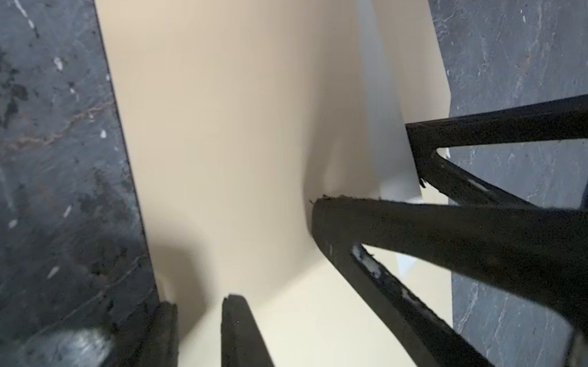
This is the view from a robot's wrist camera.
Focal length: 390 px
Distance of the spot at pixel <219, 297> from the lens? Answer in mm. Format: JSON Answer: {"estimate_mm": 112}
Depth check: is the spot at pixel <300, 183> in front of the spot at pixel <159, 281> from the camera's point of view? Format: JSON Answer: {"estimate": false}
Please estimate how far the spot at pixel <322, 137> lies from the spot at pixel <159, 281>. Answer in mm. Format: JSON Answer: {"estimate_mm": 71}
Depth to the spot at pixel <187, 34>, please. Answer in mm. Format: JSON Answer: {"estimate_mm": 93}
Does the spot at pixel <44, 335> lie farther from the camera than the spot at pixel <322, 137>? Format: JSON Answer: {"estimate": false}
